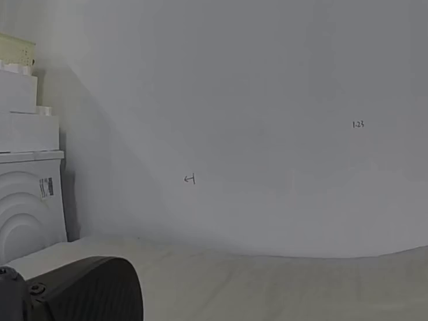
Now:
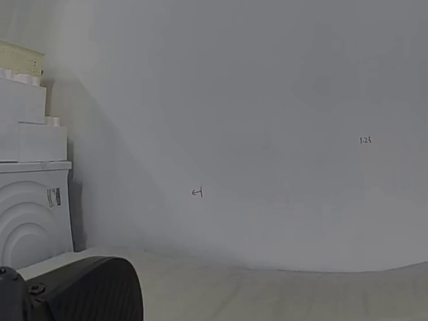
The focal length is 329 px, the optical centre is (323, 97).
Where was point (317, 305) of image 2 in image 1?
[311, 291]
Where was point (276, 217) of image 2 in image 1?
[269, 203]
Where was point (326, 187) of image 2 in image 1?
[319, 172]
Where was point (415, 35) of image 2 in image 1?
[408, 18]
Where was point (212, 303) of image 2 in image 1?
[204, 290]
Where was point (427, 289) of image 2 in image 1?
[421, 274]
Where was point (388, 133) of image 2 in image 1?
[381, 117]
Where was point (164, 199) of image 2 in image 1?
[156, 186]
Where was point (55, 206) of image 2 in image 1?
[48, 196]
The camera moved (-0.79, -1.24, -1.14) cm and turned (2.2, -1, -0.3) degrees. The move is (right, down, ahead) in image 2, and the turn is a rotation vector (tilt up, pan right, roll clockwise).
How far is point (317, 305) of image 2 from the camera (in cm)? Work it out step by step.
In image 1: (311, 291)
Lens distortion: too large to triangulate
Depth ≈ 77.1 cm
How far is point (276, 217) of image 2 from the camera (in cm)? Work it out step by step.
In image 1: (269, 203)
Lens distortion: too large to triangulate
Depth ≈ 114.6 cm
